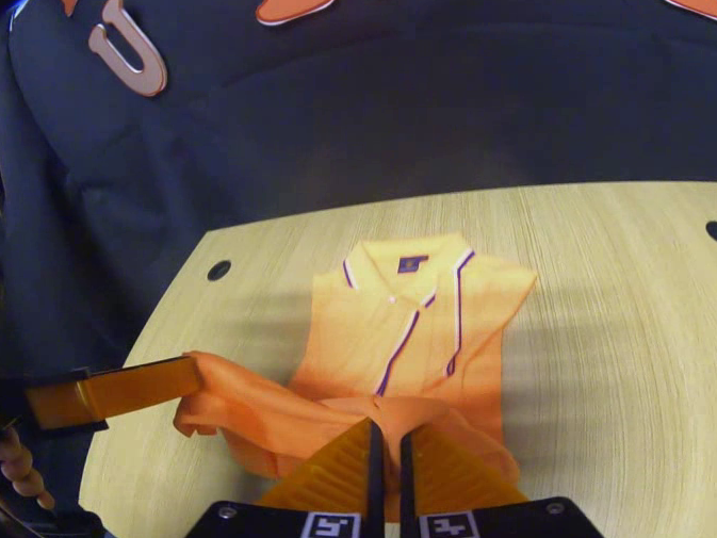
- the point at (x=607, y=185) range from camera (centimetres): 43.4
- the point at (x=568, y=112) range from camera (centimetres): 35.1
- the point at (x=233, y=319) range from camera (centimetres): 48.2
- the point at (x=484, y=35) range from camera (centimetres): 29.6
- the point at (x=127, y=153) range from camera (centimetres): 53.5
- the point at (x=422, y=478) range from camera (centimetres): 8.7
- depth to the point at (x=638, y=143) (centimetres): 34.2
